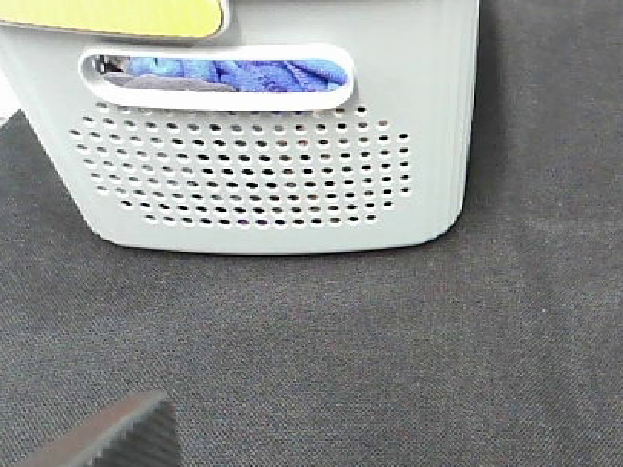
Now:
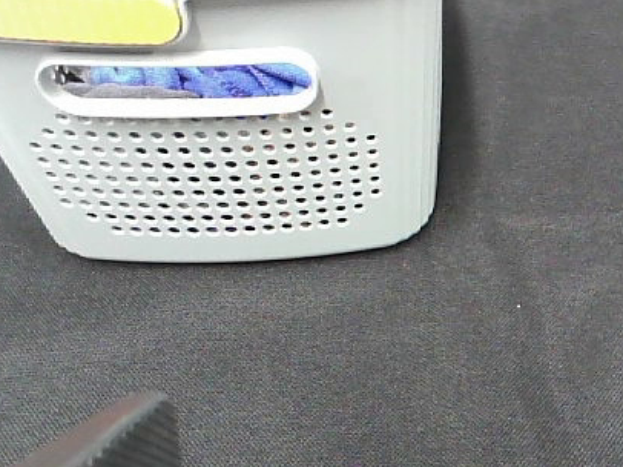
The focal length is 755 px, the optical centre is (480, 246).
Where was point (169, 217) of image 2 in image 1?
[202, 208]
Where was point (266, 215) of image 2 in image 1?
[296, 210]
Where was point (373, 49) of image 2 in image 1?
[410, 49]
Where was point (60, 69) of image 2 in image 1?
[100, 59]
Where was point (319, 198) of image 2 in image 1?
[350, 195]
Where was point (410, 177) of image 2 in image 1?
[440, 177]
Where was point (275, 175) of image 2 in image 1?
[307, 171]
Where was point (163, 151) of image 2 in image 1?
[199, 143]
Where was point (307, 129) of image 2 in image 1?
[341, 126]
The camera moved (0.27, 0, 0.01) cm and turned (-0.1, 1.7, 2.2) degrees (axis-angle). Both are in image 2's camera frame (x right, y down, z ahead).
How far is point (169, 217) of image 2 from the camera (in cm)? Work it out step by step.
In image 1: (202, 208)
Lens distortion: small
Without the rotation = (202, 208) rotated by (0.1, -1.7, -2.2) degrees = (175, 217)
Parallax in x = 175 - 169 = 6 px, too small to triangulate
Depth by eye ≈ 42.7 cm
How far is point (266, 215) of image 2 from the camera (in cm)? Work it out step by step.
In image 1: (296, 210)
Lens distortion: small
Without the rotation = (296, 210) rotated by (0.1, -1.7, -2.2) degrees = (271, 216)
Parallax in x = 271 - 266 = 5 px, too small to triangulate
Depth by eye ≈ 43.2 cm
